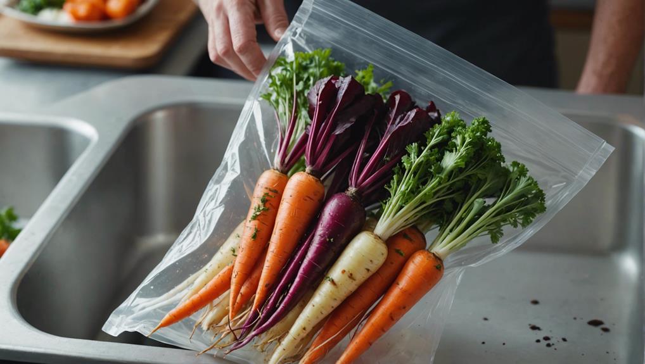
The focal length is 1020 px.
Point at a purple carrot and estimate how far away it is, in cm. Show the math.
Position in the image: (351, 202)
Opposite edges: (234, 349), (411, 101)
Span in pixels = √((411 − 234)² + (349 − 101)²) = 305 px
Actual span ≈ 28.0 cm
Distance = focal length × actual span ÷ span in pixels = 1020 × 28.0 ÷ 305 = 93.6 cm
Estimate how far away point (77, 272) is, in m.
1.10
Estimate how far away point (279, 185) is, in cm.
98.7
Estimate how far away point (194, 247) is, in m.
0.99
